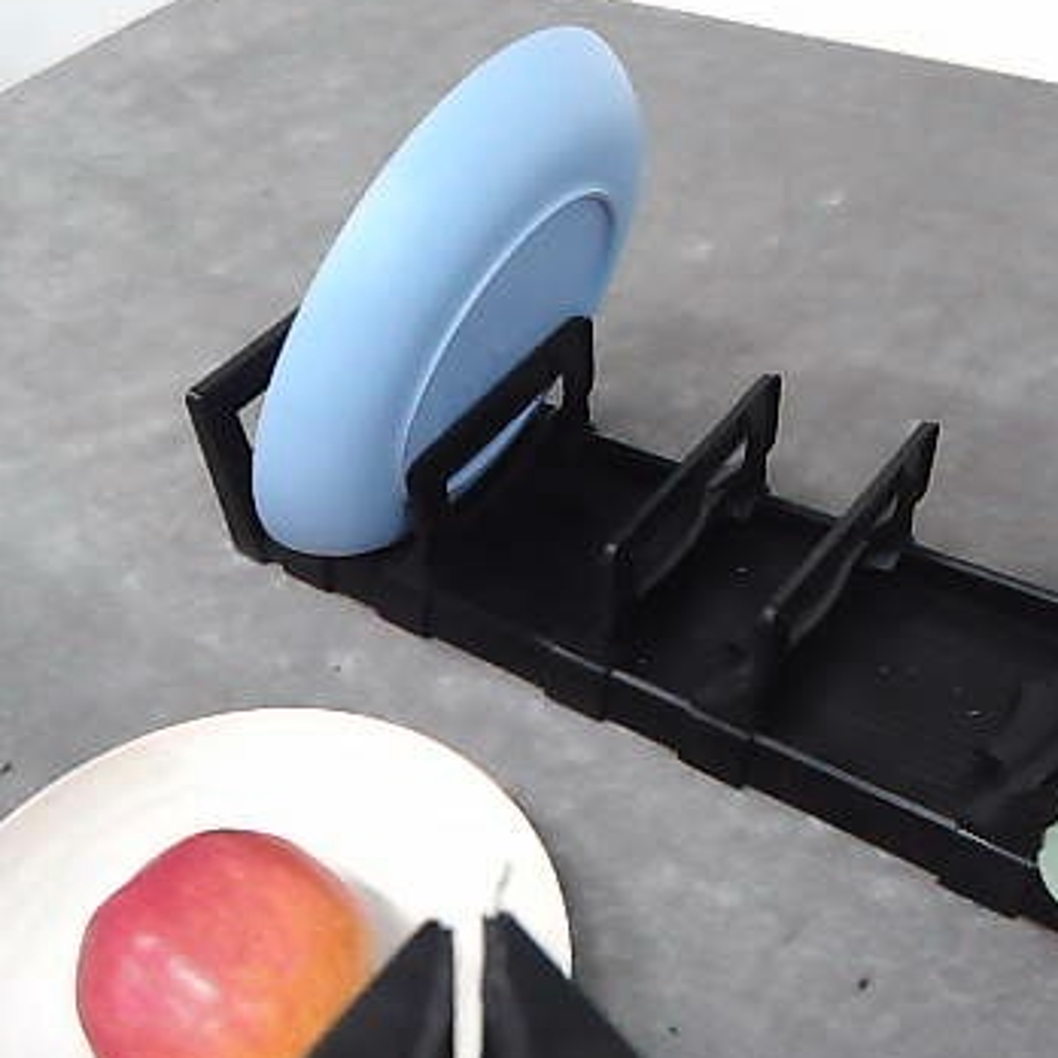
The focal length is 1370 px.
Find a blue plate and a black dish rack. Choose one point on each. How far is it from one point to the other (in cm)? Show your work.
Blue plate: at (481, 241), depth ≈ 40.5 cm
Black dish rack: at (880, 682), depth ≈ 46.4 cm
Difference in the image plane ≈ 18.9 cm
Depth difference = 46.4 - 40.5 = 5.9 cm
Distance = sqrt(difference in the image plane^2 + depth difference^2) = sqrt(18.9^2 + 5.9^2) = 19.8 cm
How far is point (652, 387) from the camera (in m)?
0.606
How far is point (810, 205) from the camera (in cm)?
69.1
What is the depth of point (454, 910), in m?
0.425
